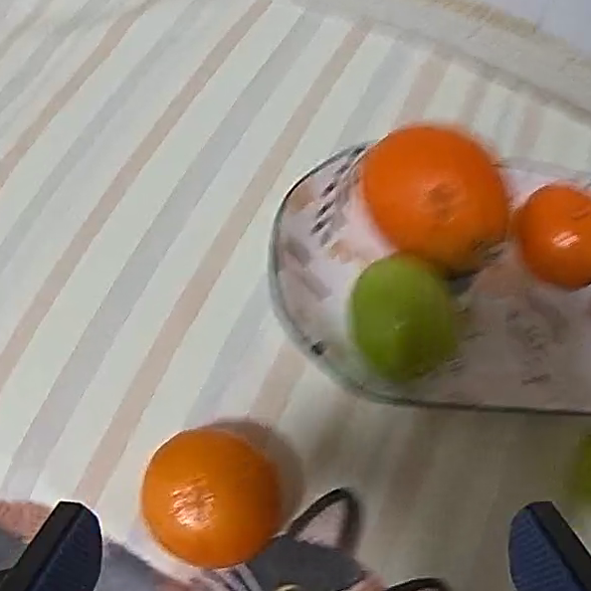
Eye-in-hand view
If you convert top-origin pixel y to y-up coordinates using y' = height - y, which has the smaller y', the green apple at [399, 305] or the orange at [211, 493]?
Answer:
the orange
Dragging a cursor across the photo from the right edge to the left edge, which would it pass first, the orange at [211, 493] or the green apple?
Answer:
the green apple
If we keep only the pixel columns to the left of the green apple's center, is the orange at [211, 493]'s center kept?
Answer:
yes
